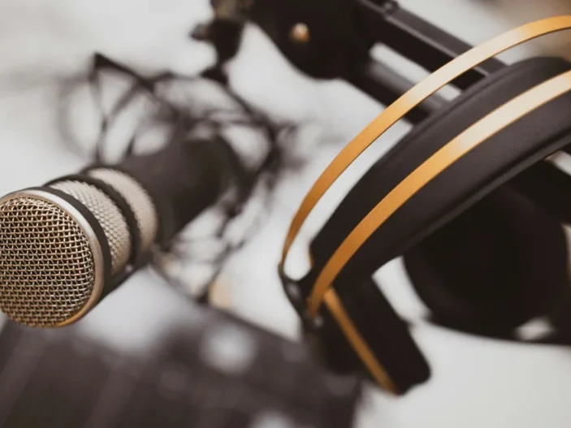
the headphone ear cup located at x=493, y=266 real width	85 millimetres
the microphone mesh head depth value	339 millimetres
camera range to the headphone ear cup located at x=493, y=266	460 millimetres
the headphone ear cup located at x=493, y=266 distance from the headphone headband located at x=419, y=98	154 millimetres
